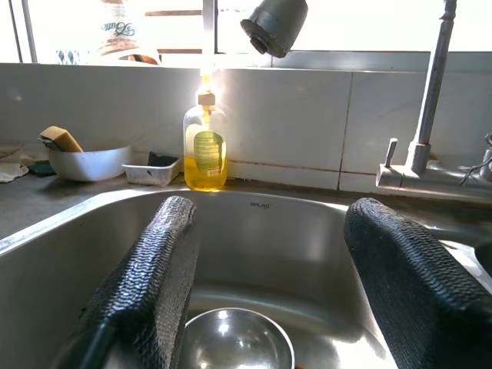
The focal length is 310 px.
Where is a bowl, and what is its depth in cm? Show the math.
Position in the image: (89, 165)
Opposite edges: (52, 166), (123, 163)
Size in pixels = sqrt((123 - 52)^2 + (166 - 163)^2) = 71 px
Actual size: about 11.1 cm
Depth = focal length * actual size / size in pixels = 310 * 11.1 / 71 = 48.5 cm
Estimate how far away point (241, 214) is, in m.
0.499
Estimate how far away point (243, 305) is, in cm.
50.5
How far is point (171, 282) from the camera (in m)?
0.067
